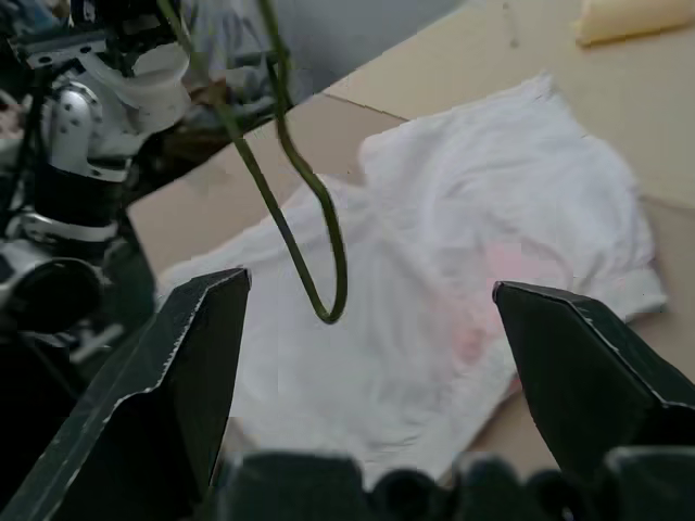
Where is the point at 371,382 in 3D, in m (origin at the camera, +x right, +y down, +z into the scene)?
(0.021, 0.089, 0.310)

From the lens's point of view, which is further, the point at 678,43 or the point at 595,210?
the point at 678,43

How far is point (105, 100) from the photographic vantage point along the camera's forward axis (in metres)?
0.276

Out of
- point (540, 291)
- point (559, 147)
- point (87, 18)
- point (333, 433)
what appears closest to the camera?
point (540, 291)

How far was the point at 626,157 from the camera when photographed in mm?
386

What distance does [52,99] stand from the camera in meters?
0.272

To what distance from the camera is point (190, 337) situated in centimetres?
6.6

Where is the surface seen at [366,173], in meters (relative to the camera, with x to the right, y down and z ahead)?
(0.027, -0.099, 0.493)

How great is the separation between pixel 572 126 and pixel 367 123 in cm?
27.1

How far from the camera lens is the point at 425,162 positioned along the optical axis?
18.18 inches

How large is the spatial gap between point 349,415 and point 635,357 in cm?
25.4

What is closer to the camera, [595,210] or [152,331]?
[152,331]

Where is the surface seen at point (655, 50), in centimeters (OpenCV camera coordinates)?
(35.9, -24.0, 48.9)

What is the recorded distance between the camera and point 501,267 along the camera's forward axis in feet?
1.096

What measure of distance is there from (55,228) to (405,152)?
345 millimetres

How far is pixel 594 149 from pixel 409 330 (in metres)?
0.248

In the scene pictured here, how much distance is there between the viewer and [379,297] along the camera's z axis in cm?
35.9

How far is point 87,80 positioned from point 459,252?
0.295 meters

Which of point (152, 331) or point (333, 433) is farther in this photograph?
point (333, 433)

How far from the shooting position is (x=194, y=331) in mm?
67

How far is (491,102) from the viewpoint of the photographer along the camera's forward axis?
0.510 meters

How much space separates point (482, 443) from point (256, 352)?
19.2cm

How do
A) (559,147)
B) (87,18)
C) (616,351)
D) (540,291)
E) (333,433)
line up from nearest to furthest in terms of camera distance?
(616,351)
(540,291)
(87,18)
(333,433)
(559,147)
